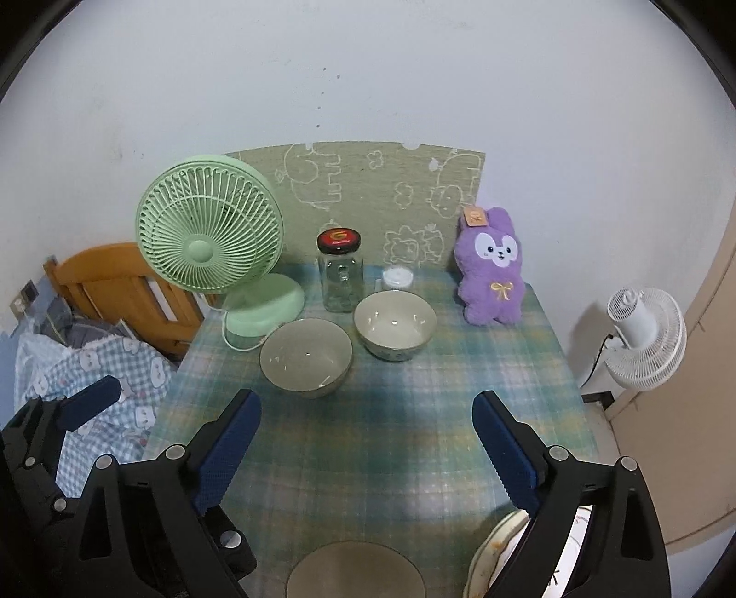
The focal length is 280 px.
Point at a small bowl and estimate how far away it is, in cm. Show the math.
Position in the image: (305, 358)
Endpoints: (268, 338), (346, 373)
Span in the image = √((346 - 268)² + (373 - 338)²) = 85 px
True span ≈ 12.0 cm
Distance from the camera = focal length · true span / span in the image = 280 · 12.0 / 85 = 39.5 cm
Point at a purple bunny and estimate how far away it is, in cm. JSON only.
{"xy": [491, 289], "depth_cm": 45.9}
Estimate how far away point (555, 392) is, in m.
0.38
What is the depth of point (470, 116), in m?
0.38
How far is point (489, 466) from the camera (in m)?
0.31
